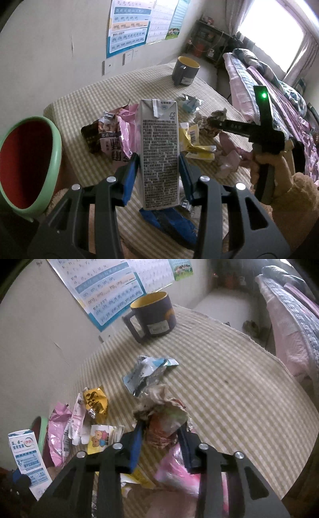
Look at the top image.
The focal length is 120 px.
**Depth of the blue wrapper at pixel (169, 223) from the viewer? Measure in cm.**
Somewhere near 14.7 centimetres.

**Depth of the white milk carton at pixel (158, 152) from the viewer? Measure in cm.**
Somewhere near 10.9 centimetres.

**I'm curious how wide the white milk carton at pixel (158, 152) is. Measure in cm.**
About 3.8 centimetres, judging by the image.

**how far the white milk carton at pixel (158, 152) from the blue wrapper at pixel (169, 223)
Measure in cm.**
It's about 13.6 centimetres.

